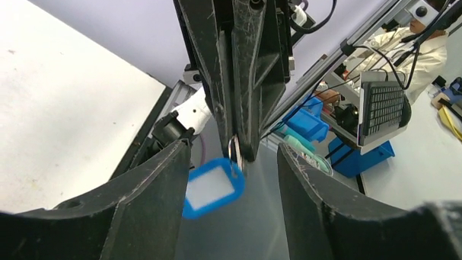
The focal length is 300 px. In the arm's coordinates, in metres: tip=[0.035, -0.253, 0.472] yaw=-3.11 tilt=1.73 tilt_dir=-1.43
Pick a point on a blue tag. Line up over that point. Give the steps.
Blue tag: at (217, 183)
Going straight down, the gripper lands at: (231, 146)
Offset right in the image ≈ -0.002 m
Offset up in the image ≈ -0.018 m
Image right, in the arm's axes = (cos(yaw), sin(yaw)) = (cos(-3.11), sin(-3.11)) = (-1.000, -0.032)
Image up, in the arm's axes = (-sin(yaw), cos(yaw)) = (0.032, -1.000)
Move = offset right * image right + offset up * image up = -0.002 * (-1.000, -0.032) + (-0.018) * (0.032, -1.000) = (0.001, 0.018) m
Target = tip + move = (0.035, -0.253) + (0.001, 0.018) = (0.036, -0.235) m
Distance to move = sqrt(0.001^2 + 0.018^2) = 0.018 m
Already lined up (within 0.02 m)? 0.018 < 0.02, so yes
